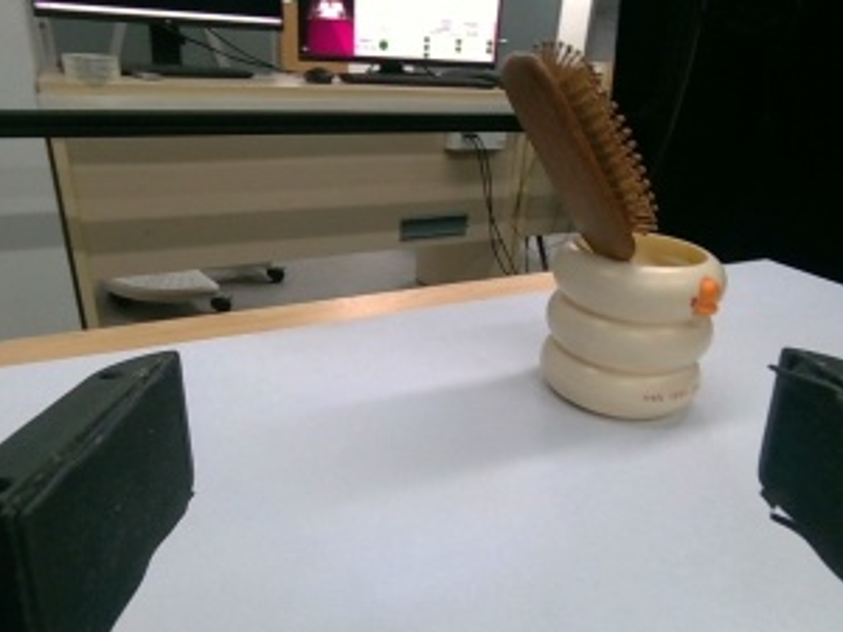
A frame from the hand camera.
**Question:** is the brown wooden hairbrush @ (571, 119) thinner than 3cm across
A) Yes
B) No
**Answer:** B)

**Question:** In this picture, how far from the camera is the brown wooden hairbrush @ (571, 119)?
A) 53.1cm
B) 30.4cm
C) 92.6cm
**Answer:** B)

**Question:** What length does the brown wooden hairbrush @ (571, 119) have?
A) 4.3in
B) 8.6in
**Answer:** A)

